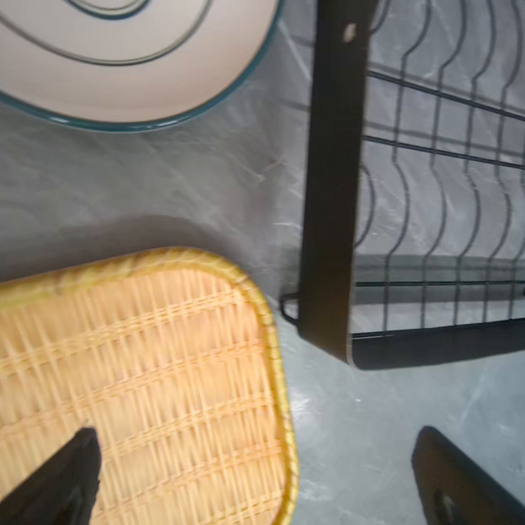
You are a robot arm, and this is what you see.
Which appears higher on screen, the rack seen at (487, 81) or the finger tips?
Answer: The rack seen at (487, 81).
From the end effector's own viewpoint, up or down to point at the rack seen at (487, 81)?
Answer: Up.
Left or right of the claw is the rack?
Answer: Right.
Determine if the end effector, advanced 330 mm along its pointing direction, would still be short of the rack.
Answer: No.
